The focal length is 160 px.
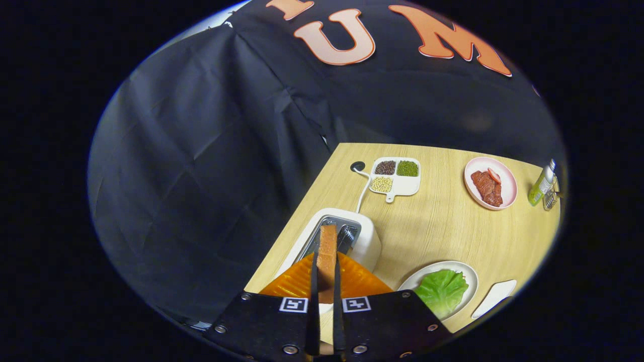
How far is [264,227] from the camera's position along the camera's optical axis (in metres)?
0.852

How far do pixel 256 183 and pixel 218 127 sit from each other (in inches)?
15.50

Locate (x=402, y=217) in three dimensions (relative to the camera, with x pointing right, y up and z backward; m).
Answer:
(0.195, -0.090, -0.388)

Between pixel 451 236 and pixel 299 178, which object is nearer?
pixel 451 236

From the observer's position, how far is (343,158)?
2.145 feet

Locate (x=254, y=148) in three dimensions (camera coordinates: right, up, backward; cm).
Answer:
(-38.2, 23.9, -78.7)

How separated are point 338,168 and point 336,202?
0.172 m

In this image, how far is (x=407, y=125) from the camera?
59.1cm

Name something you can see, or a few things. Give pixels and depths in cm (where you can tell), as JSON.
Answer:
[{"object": "small white tray", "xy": [495, 297]}, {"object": "white toaster", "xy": [371, 246], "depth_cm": 23.9}, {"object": "green bottle", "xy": [543, 183]}, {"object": "green lettuce leaf", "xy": [442, 288], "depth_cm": 20.5}, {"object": "round pale plate", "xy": [470, 274]}]

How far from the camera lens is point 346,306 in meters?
0.060

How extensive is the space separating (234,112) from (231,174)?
14.14 inches

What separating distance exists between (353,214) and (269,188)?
729 millimetres

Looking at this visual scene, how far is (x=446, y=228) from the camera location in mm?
313

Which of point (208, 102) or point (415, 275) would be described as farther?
point (208, 102)

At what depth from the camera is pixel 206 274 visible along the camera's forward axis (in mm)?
535

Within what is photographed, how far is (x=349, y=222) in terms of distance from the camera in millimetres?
263

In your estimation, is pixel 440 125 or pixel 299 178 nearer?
pixel 440 125

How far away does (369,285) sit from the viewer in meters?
0.084
